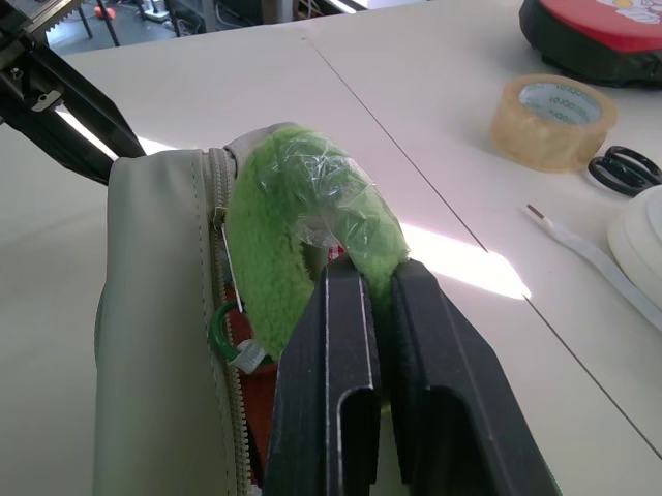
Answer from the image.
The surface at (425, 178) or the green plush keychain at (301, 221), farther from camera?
Farther: the surface at (425, 178)
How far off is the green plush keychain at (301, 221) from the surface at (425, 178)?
Around 29.7 cm, point to point.
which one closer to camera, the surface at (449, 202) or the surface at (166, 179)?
That's the surface at (166, 179).
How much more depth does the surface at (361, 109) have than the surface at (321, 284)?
Something like 35.6 cm.
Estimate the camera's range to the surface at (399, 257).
8.8 cm, roughly.
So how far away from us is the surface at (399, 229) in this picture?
It's roughly 9.3 cm from the lens.
